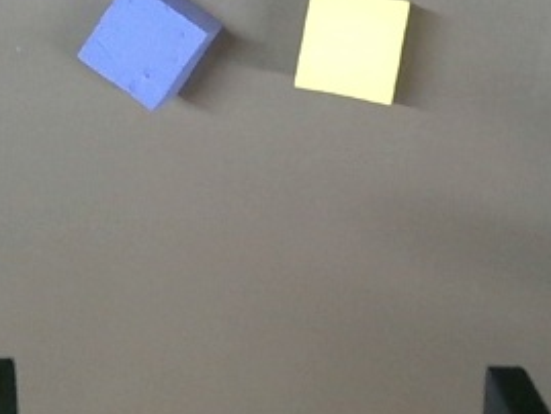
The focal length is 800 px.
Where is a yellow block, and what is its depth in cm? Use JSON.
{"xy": [351, 48], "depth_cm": 48.0}
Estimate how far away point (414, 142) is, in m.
0.55
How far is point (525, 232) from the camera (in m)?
0.55
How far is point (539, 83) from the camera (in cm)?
53.1
